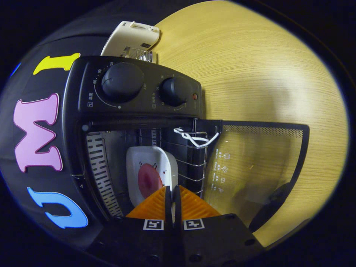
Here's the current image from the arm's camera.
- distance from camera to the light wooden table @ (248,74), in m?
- It's roughly 0.137 m from the lens.
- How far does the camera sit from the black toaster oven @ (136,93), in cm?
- Depth: 9.0 cm.
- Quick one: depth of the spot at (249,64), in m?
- About 0.132 m from the camera.
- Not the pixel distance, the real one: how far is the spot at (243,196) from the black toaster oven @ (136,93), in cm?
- ~20.0 cm
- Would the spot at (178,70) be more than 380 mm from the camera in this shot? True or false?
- False
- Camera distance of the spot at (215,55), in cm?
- I'd say 17.3 cm.
